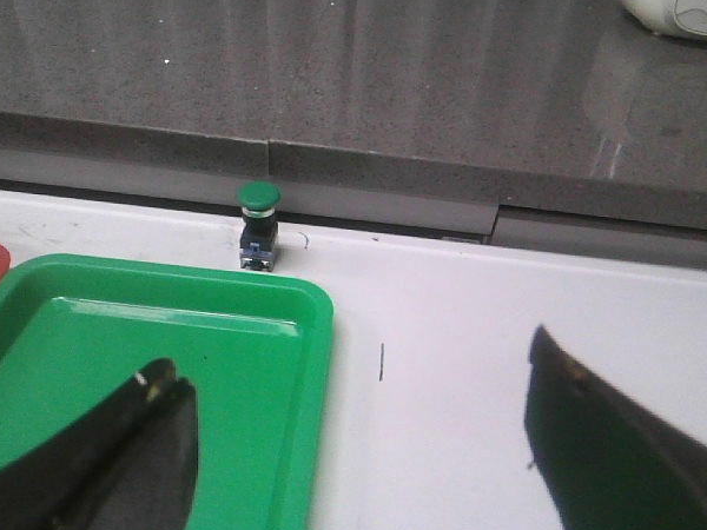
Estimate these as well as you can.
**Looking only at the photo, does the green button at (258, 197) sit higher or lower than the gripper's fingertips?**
In the photo, the green button at (258, 197) appears higher than the gripper's fingertips.

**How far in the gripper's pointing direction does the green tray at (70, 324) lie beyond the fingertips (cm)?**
30.9 centimetres ahead.

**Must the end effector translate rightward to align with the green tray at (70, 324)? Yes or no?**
No

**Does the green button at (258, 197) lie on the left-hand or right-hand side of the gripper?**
Left, I think.

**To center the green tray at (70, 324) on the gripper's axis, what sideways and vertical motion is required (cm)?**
To center the green tray at (70, 324) on the tool axis, the gripper moves 22.3 centimetres left and 15.6 centimetres down.

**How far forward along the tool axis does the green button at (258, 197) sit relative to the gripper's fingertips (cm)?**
Around 38.0 centimetres to go.

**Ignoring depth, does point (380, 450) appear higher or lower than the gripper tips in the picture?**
Point (380, 450) is lower in the picture.

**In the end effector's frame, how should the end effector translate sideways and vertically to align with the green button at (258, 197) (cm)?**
Move the gripper 8.0 centimetres left and 7.2 centimetres down.

